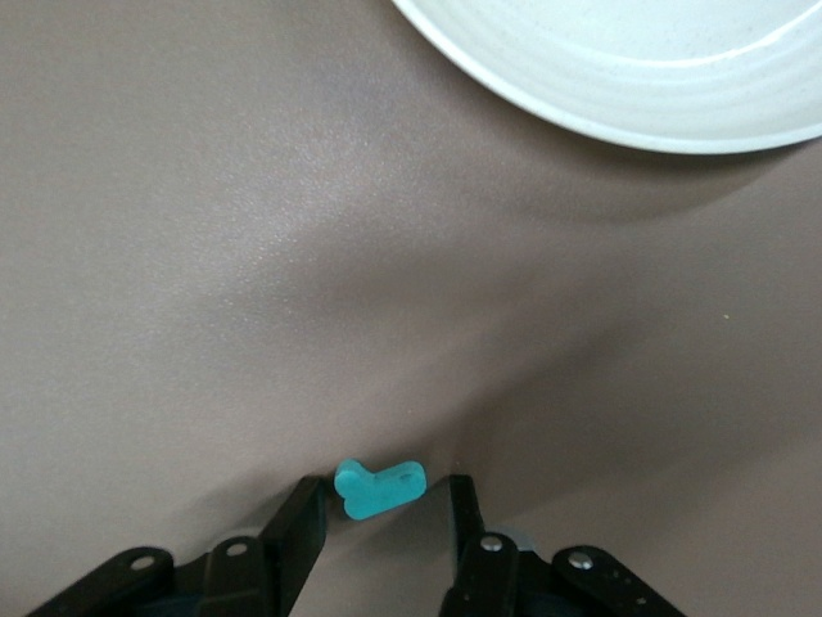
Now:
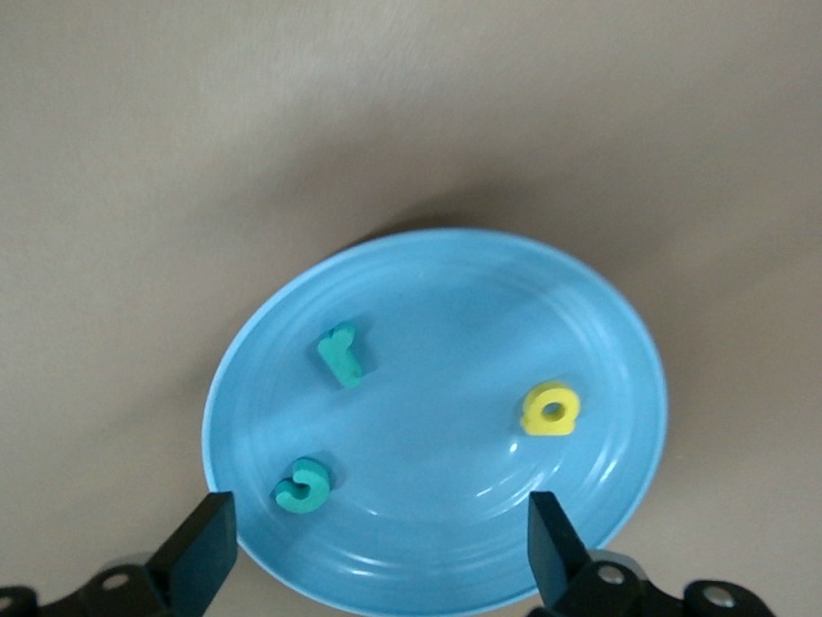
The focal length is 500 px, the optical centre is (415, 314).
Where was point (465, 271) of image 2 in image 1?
out of view
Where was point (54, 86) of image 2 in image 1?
out of view
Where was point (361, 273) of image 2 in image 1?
out of view
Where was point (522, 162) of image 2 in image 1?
out of view
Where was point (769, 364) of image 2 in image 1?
out of view
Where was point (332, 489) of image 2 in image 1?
out of view
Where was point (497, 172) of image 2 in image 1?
out of view
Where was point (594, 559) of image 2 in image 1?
on the gripper
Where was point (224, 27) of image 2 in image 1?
out of view
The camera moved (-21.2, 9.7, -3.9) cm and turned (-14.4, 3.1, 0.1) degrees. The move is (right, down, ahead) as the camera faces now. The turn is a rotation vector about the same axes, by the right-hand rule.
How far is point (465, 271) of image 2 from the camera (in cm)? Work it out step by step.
Same point in image 1: out of view, so can't triangulate
Estimated depth ≈ 20.0 cm
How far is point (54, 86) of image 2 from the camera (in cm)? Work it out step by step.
Same point in image 1: out of view, so can't triangulate
Estimated depth ≈ 17.4 cm
